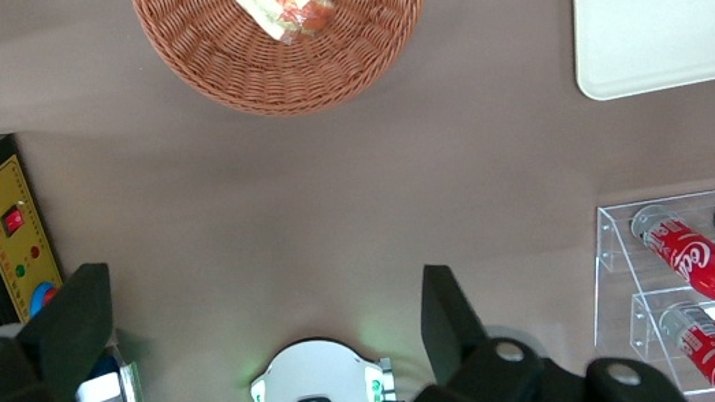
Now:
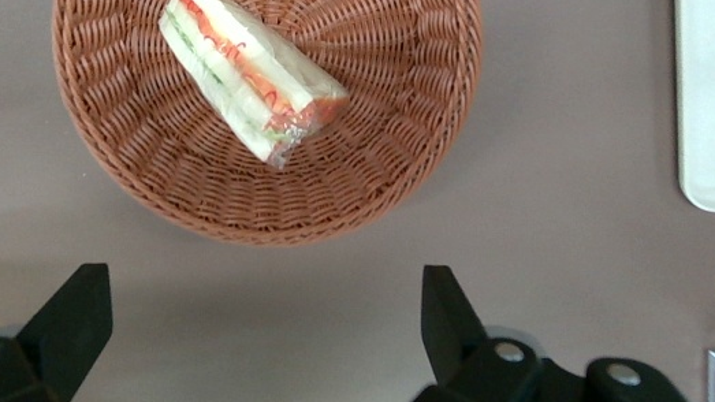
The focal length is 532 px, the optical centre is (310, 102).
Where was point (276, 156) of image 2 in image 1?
[286, 37]
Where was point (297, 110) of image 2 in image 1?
[300, 6]
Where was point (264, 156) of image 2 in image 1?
[278, 36]
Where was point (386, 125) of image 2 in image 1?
[362, 31]
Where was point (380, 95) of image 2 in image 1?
[358, 9]
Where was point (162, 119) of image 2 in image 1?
[200, 26]
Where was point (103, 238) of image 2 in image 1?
[154, 117]
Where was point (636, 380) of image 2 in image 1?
on the gripper
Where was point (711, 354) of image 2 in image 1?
[599, 210]
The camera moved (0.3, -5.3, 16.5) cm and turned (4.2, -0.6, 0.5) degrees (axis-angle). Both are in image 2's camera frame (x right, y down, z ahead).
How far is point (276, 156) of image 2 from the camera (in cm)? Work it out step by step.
Match in image 1: (286, 37)
Lens distortion: small
Without the rotation = (286, 37) rotated by (-4.2, 0.6, -0.5) degrees = (291, 77)
Parallax in y = 77 - 156 = -79 px
Pixels from centre = 77 - 102 = -25 px
Depth = (focal length × move down - pixels from centre × move ahead) / parallax = (532 × (-5.3) - (-25) × 16.5) / (-79) = (-2819.6 - (-412.5)) / (-79) = -2407.1 / (-79) = 30.5 cm
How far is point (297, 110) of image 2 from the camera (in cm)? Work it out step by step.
Match in image 1: (300, 6)
Lens distortion: small
Without the rotation = (300, 6) rotated by (-4.2, 0.6, -0.5) degrees = (305, 46)
Parallax in y = 46 - 110 = -64 px
Pixels from centre = 46 - 102 = -56 px
Depth = (focal length × move down - pixels from centre × move ahead) / parallax = (532 × (-5.3) - (-56) × 16.5) / (-64) = (-2819.6 - (-924)) / (-64) = -1895.6 / (-64) = 29.6 cm
